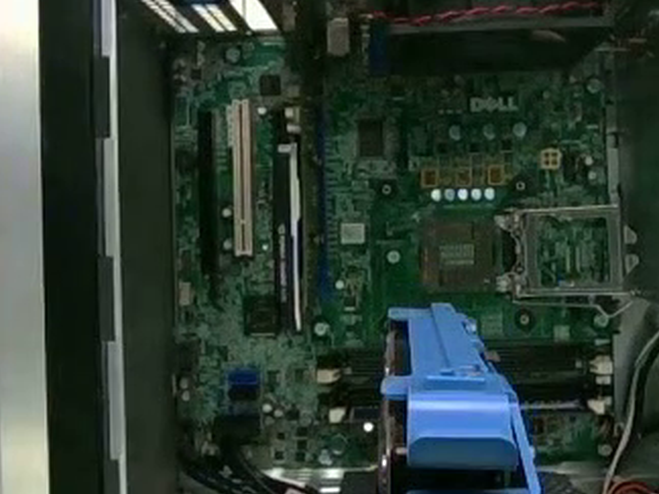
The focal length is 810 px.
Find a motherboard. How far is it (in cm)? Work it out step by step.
Position in the image: (346, 190)
Edges: (176, 248), (622, 242)
Size in pixels = √((622 - 176)² + (248 - 242)²) = 446 px
Actual size ≈ 24.5 cm
Distance from the camera = focal length · actual size / size in pixels = 810 · 24.5 / 446 = 44.5 cm
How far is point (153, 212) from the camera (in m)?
0.41
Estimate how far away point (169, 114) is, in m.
0.45
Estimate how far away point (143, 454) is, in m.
0.39
